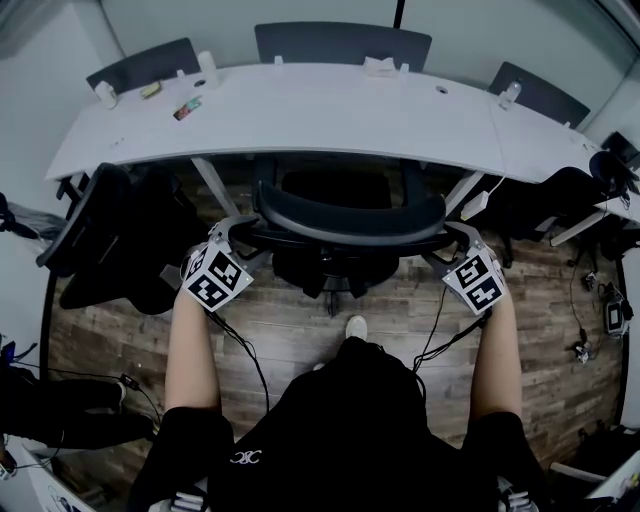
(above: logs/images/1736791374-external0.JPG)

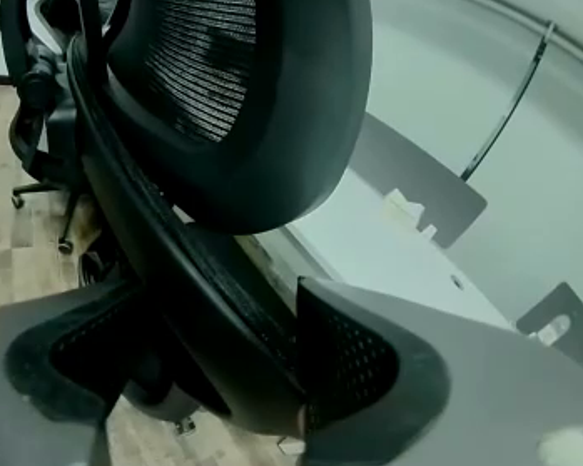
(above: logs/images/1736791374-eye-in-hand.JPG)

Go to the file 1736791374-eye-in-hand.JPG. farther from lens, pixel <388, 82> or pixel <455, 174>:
pixel <388, 82>
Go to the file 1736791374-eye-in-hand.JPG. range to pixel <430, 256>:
906 mm
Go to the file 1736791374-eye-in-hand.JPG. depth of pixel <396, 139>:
973 mm
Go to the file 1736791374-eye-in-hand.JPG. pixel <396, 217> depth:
980 mm
